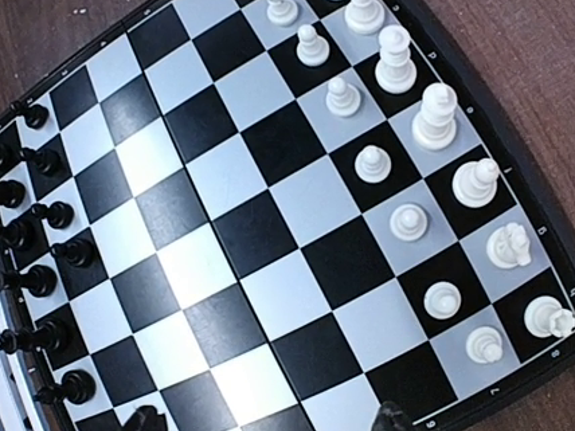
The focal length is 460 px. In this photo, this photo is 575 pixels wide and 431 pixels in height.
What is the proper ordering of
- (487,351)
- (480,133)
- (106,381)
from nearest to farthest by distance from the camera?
(487,351) < (480,133) < (106,381)

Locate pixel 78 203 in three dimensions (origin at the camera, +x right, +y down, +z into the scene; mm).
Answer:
(-115, -6, 234)

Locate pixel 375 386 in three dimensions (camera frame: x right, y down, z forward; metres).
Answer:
(0.039, 0.075, 0.190)

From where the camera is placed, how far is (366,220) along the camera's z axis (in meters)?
0.199

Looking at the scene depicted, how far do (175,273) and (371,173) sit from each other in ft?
0.341

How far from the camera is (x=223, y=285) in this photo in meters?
0.210

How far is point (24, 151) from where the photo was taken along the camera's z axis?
0.760 feet

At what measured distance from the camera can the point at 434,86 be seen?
0.519 ft

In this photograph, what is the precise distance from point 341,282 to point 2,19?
0.330 metres

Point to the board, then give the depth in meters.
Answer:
(266, 254), 0.208 meters

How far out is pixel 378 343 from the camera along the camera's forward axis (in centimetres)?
19.2

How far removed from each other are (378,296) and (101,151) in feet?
0.533

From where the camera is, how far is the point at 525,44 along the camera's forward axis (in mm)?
206

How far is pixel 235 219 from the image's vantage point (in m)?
0.213

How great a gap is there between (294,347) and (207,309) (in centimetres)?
4.5

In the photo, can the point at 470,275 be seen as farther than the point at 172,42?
No

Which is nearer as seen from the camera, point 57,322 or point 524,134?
point 524,134

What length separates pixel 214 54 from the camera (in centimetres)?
22.5
